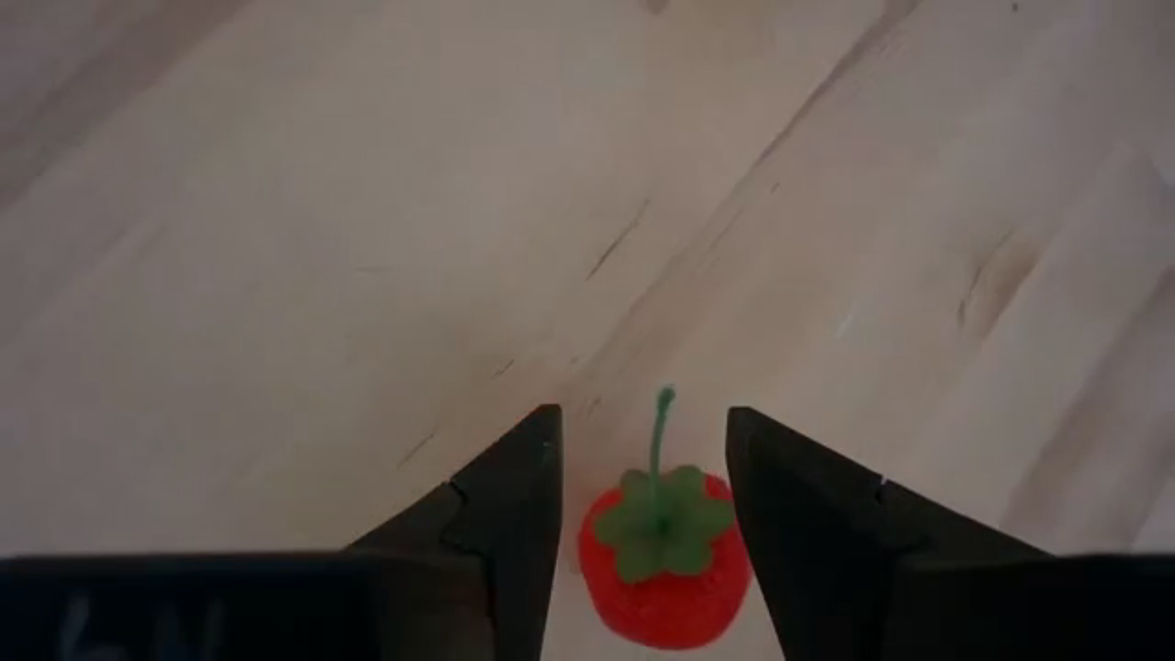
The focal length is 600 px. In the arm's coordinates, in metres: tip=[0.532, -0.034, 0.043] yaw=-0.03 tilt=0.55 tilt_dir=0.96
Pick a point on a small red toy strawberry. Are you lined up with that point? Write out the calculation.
Small red toy strawberry: at (665, 559)
Spot straight below the gripper: (578, 428)
Offset right in the picture ≈ 0.008 m
Offset up in the picture ≈ -0.025 m
Picture right, in the arm's axes = (cos(yaw), sin(yaw)) = (cos(-0.03), sin(-0.03)) = (1.000, -0.030)
Picture up, in the arm's axes = (-sin(yaw), cos(yaw)) = (0.030, 1.000)
Move = offset right × picture right + offset up × picture up = 0.008 × (1.000, -0.030) + (-0.025) × (0.030, 1.000) = (0.007, -0.025) m
New position = tip + move = (0.532, -0.034) + (0.007, -0.025) = (0.539, -0.059) m
Length of the move = √(0.007² + (-0.025)²) = 0.026 m
Lined up (within 0.02 m)? 0.026 ≥ 0.02, so no
